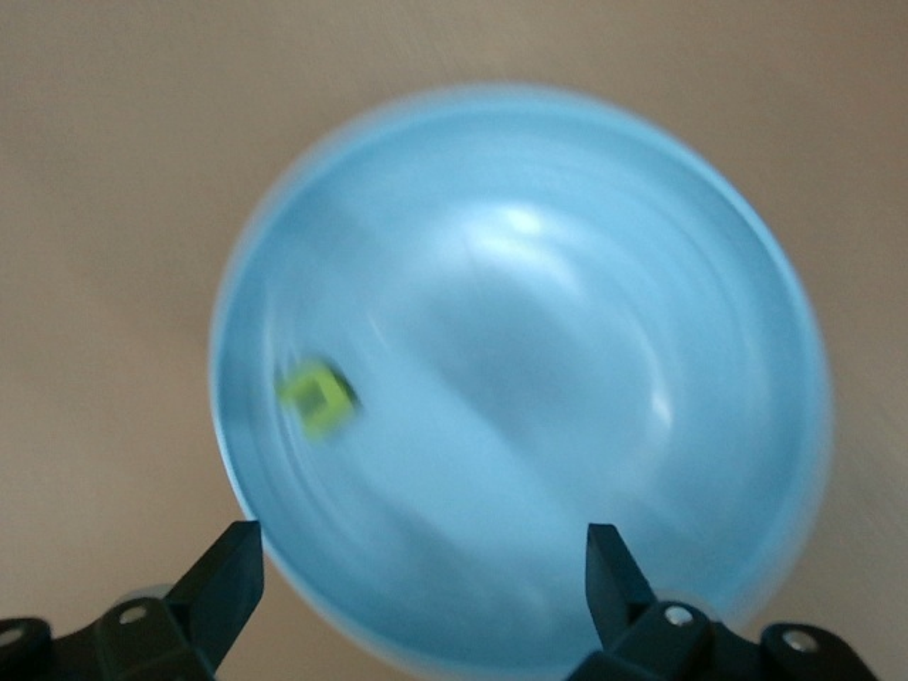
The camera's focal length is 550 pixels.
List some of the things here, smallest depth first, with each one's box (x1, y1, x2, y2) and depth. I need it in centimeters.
- blue bowl: [211, 87, 831, 678]; 19.5 cm
- green cube: [277, 362, 356, 440]; 20.6 cm

